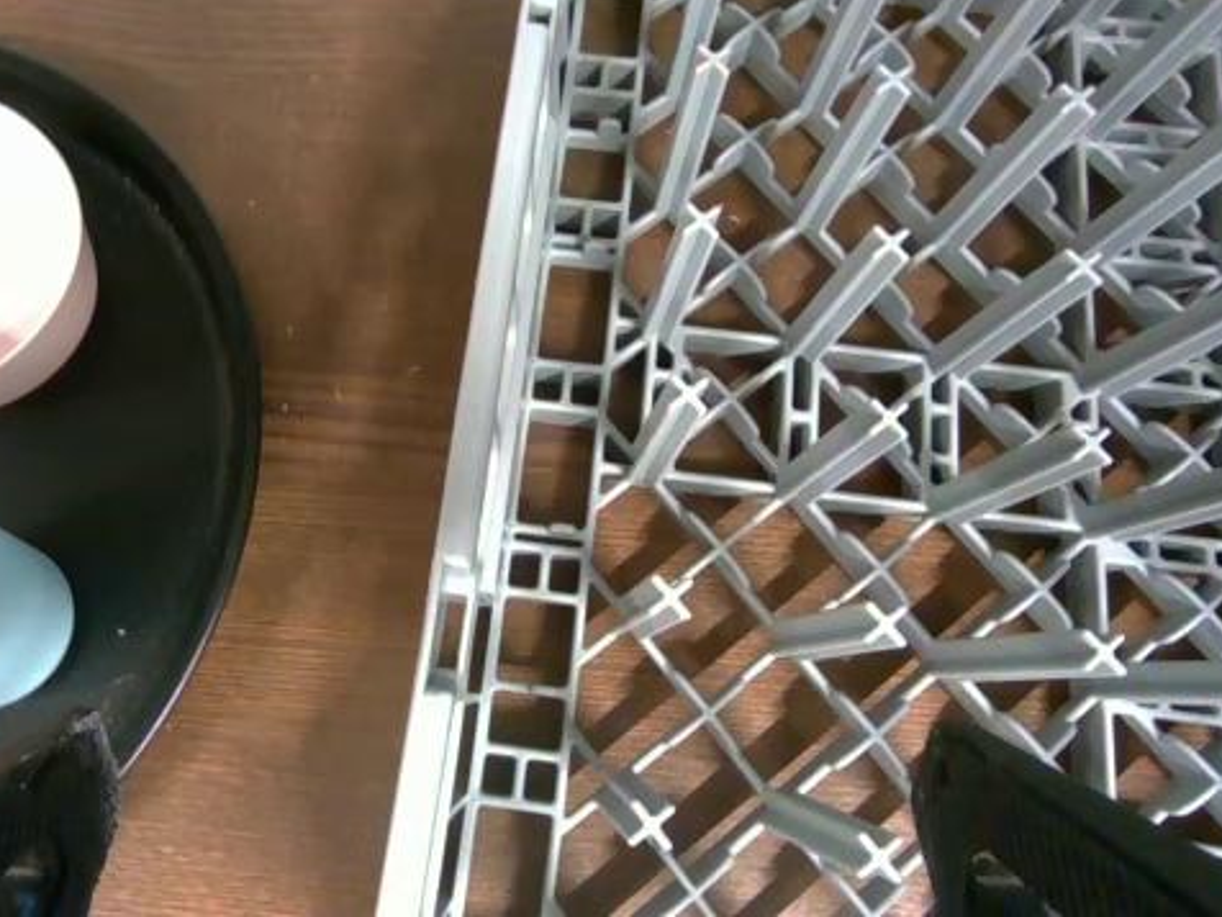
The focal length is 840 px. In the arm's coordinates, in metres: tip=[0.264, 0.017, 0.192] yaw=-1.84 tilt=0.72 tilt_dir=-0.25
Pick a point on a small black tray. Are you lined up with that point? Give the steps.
Small black tray: at (109, 466)
Spot straight below the gripper: (511, 720)
Gap right in the image ≈ -0.153 m
Gap up in the image ≈ 0.088 m
Image right, in the arm's axes = (cos(yaw), sin(yaw)) = (cos(-1.84), sin(-1.84)) = (-0.266, -0.964)
Image up, in the arm's axes = (-sin(yaw), cos(yaw)) = (0.964, -0.266)
Move = gap right · image right + gap up · image up = -0.153 · (-0.266, -0.964) + 0.088 · (0.964, -0.266) = (0.126, 0.124) m
Target = tip + move = (0.264, 0.017) + (0.126, 0.124) = (0.390, 0.141) m
Length of the move = √(0.126² + 0.124²) = 0.177 m
Lined up (within 0.02 m)? 0.177 ≥ 0.02, so no
